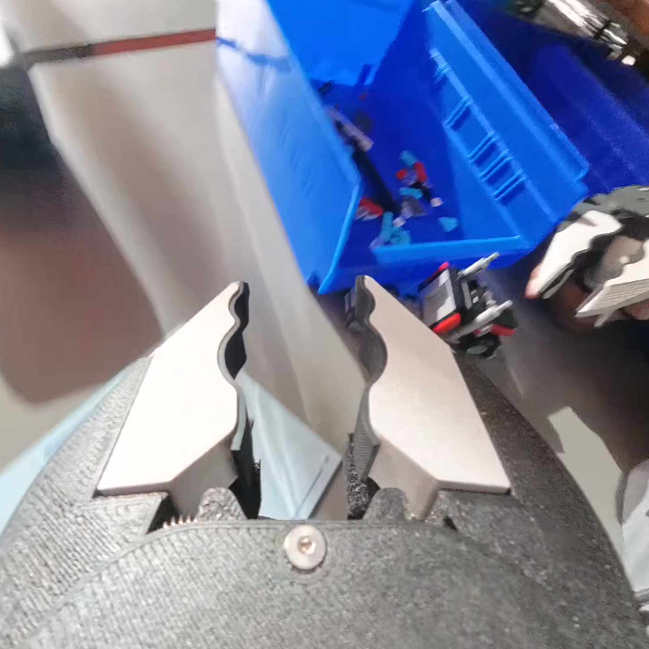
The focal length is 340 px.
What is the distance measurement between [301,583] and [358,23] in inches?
18.11

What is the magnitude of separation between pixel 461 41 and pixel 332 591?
0.42m

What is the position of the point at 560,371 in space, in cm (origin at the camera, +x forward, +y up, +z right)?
(32.3, -4.3, 21.5)

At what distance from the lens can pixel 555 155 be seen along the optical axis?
0.897 ft

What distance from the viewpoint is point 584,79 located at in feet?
1.45

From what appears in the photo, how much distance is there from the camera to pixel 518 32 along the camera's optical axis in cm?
44.3

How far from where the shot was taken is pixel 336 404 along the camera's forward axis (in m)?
0.22

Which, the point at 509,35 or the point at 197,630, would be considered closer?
the point at 197,630

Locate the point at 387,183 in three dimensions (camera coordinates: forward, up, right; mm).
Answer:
(344, 143, 62)

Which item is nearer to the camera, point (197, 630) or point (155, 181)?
point (197, 630)

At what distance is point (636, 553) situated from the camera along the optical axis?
25.9 cm

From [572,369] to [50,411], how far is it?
404 mm

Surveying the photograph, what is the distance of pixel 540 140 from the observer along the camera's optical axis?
0.28 meters

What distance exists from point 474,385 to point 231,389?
0.197ft

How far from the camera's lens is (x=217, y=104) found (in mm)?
300

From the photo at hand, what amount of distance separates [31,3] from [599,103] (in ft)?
2.00

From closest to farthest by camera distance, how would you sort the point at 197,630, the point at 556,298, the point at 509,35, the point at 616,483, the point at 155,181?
the point at 197,630 < the point at 155,181 < the point at 616,483 < the point at 556,298 < the point at 509,35

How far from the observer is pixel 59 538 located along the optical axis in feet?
0.17

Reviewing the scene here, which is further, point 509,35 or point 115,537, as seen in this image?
point 509,35

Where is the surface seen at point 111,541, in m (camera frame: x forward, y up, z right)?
(0.053, -0.035, -0.035)

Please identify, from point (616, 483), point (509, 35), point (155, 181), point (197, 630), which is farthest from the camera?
point (509, 35)

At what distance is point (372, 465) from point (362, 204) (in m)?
0.27

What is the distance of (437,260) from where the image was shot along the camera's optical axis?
24.4 cm
